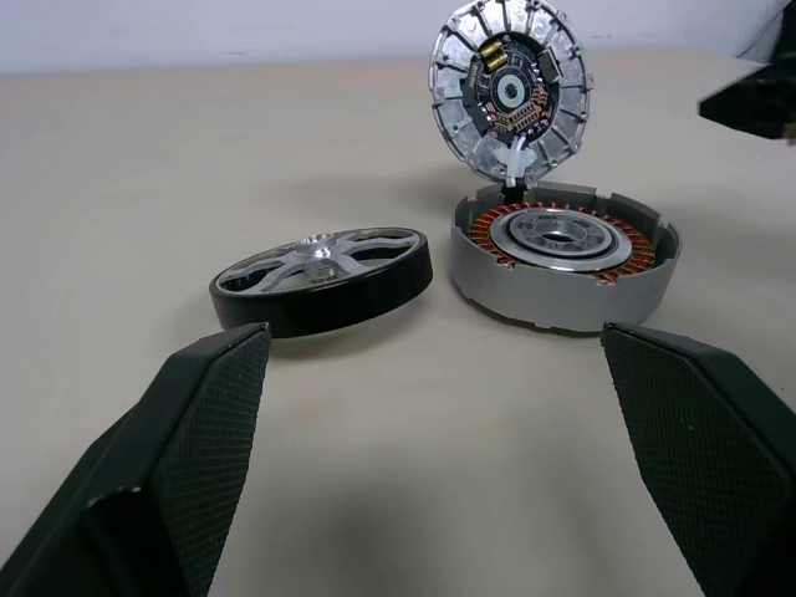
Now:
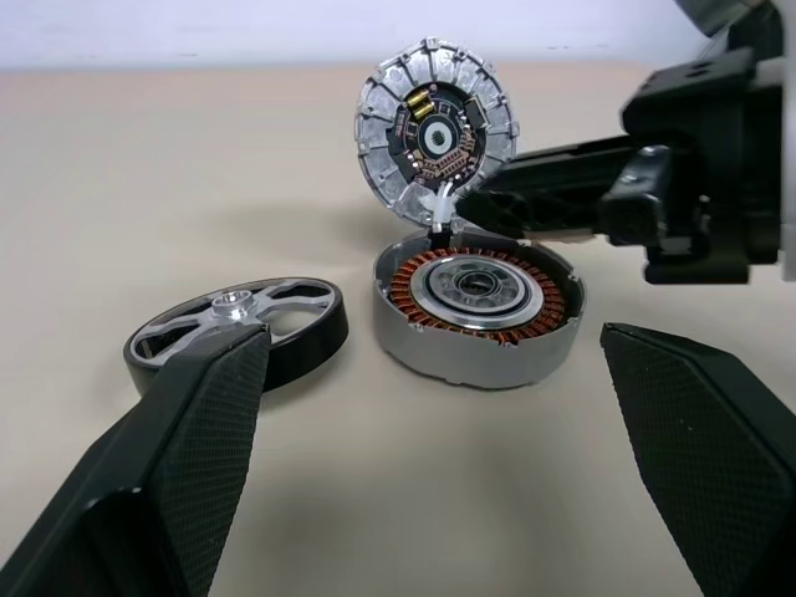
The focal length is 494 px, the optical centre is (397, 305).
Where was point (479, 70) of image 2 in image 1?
[553, 20]
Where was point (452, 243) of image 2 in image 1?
[525, 198]
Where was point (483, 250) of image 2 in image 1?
[557, 204]
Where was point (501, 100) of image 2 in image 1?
[575, 51]
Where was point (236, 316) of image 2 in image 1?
[320, 255]
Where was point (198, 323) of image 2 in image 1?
[281, 263]
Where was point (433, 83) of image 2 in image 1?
[506, 34]
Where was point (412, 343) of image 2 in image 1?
[500, 286]
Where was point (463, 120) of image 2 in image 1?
[536, 73]
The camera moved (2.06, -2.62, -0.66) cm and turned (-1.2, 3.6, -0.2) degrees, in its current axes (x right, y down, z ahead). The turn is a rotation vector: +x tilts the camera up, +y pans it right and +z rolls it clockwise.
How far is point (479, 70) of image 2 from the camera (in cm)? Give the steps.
Same point in image 1: (553, 20)
Lens distortion: small
Corrected for the turn = (553, 20) rotated by (1.2, -3.6, 0.2) degrees = (522, 12)
Disparity in y = 12 - 70 = -58 px
Pixels from centre = 12 - 305 = -293 px
Depth = (focal length * move down - pixels from centre * move ahead) / disparity = (494 * (-2.62) - (-293) * (-0.66)) / (-58) = (-1294.28 - 193.38) / (-58) = -1487.66 / (-58) = 25.6 cm
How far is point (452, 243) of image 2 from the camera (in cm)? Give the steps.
Same point in image 1: (525, 198)
Lens distortion: small
Corrected for the turn = (525, 198) rotated by (1.2, -3.6, 0.2) degrees = (493, 189)
Disparity in y = 189 - 243 = -54 px
Pixels from centre = 189 - 305 = -116 px
Depth = (focal length * move down - pixels from centre * move ahead) / disparity = (494 * (-2.62) - (-116) * (-0.66)) / (-54) = (-1294.28 - 76.56) / (-54) = -1370.84 / (-54) = 25.4 cm
